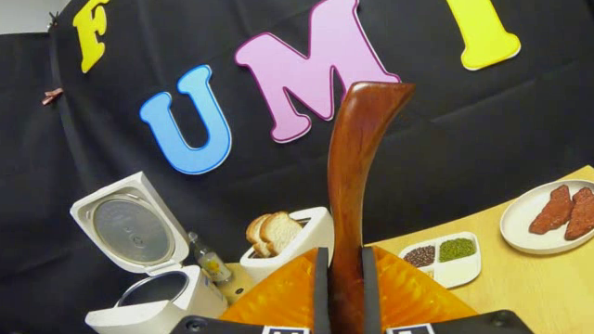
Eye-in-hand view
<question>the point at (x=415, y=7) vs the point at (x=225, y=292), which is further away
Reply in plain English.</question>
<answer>The point at (x=225, y=292), by depth.</answer>
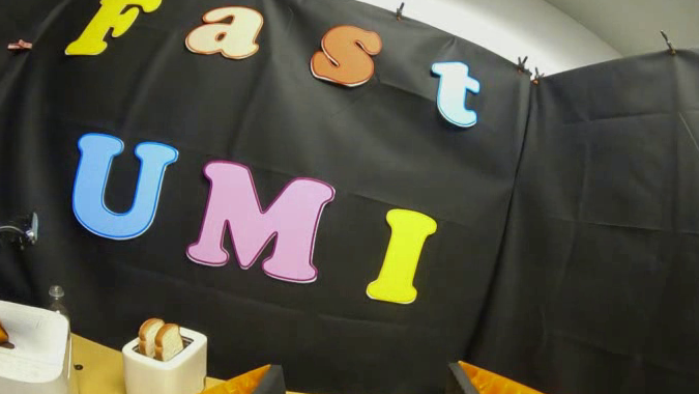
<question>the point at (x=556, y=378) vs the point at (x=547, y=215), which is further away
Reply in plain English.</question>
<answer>The point at (x=547, y=215), by depth.</answer>
